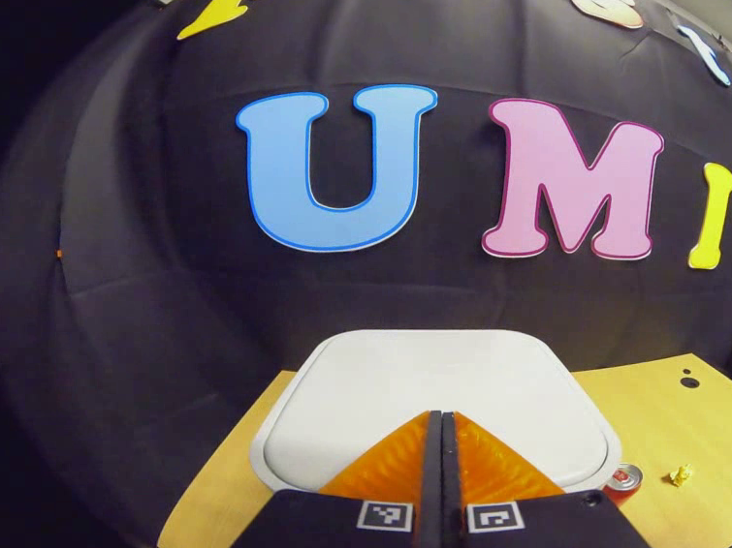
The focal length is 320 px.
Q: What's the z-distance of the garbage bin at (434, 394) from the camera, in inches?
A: Approximately 7.7 inches.
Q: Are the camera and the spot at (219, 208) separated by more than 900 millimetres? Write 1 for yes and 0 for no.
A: 0
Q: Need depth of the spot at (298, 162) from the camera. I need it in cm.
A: The depth is 47.4 centimetres.
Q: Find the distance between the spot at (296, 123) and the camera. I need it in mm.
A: The spot at (296, 123) sits about 448 millimetres away.
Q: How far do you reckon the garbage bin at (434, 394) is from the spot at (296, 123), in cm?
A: I'd say 48.2 centimetres.
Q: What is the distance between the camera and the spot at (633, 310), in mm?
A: About 473 millimetres.
